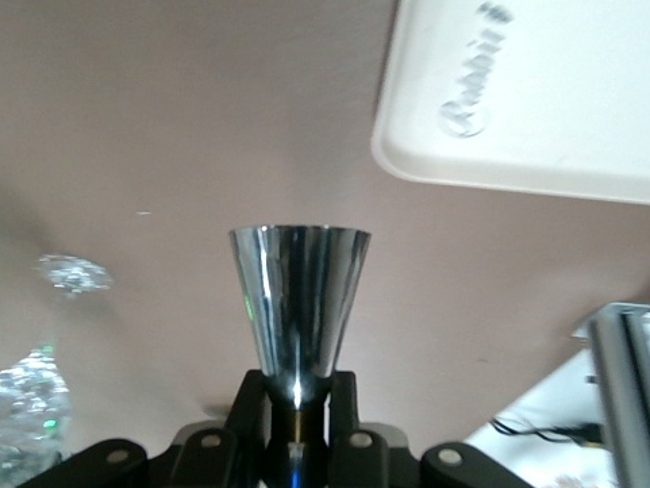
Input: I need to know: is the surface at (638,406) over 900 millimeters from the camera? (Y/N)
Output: N
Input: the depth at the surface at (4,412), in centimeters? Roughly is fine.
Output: 42 centimeters
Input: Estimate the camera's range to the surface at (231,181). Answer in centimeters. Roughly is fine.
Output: 37 centimeters
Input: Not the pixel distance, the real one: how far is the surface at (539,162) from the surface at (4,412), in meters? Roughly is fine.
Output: 0.44 meters
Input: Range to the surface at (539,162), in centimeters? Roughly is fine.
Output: 32 centimeters
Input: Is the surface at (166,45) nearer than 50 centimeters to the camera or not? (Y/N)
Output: Y
